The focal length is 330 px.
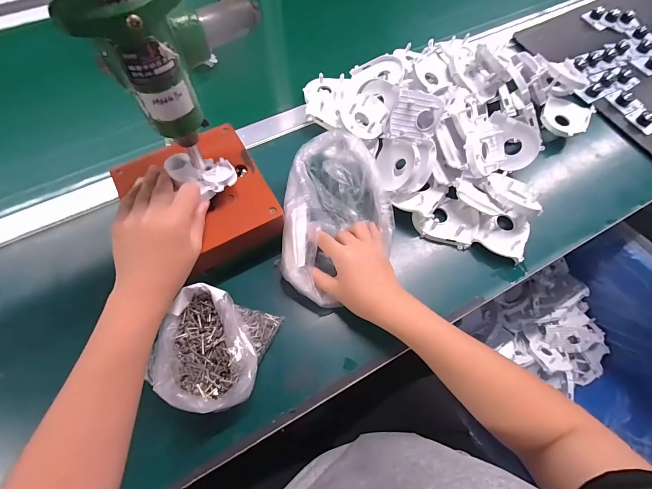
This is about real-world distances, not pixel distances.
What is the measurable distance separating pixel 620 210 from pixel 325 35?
3.283 ft

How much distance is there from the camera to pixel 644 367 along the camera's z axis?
26.00 inches

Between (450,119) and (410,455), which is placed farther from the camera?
(450,119)

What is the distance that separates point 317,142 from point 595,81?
0.491 metres

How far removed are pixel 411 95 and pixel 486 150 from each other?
0.125 metres

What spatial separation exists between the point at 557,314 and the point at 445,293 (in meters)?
0.478

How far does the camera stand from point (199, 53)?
0.255 m

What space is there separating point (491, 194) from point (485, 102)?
0.521ft

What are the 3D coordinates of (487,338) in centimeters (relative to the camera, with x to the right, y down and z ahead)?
(29.6, 17.2, 59.6)

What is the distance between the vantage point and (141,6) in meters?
0.192

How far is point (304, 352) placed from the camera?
37.8 centimetres

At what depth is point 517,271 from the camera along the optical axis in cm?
41.6

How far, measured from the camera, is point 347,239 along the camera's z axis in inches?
14.67

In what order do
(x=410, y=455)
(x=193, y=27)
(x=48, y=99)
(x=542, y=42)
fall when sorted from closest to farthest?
1. (x=193, y=27)
2. (x=410, y=455)
3. (x=542, y=42)
4. (x=48, y=99)

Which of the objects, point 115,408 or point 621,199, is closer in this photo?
point 115,408

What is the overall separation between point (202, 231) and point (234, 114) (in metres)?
0.878

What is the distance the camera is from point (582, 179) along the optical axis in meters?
0.476

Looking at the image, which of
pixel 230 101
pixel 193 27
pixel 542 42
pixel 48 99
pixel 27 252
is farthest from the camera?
pixel 48 99

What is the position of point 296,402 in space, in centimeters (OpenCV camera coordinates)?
(-3.1, 16.8, 34.6)

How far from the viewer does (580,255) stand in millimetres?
663

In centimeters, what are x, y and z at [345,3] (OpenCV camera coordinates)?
(6.4, -77.2, 104.6)

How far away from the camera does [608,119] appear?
1.677 feet

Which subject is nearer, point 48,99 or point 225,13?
point 225,13
